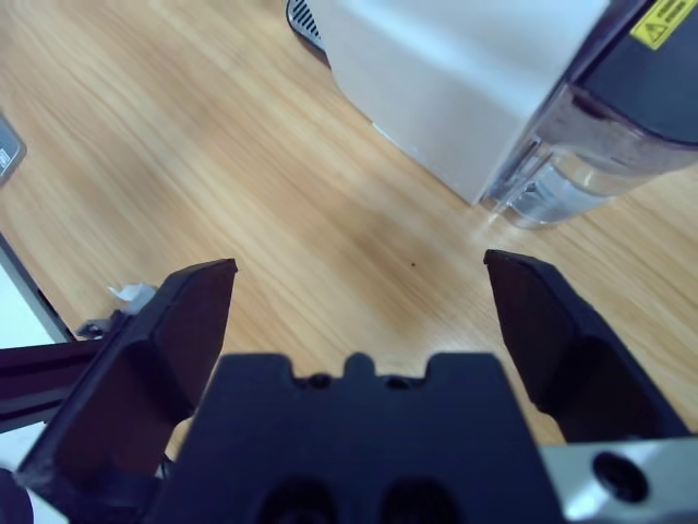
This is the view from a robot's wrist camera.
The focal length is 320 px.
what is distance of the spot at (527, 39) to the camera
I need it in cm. 12.4 cm.
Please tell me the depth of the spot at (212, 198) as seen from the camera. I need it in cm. 33.4 cm.
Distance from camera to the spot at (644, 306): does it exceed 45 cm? No.
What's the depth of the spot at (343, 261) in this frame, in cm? 30.7 cm.
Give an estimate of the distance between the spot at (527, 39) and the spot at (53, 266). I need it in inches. 18.9 in.
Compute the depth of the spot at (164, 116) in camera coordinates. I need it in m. 0.352 m.
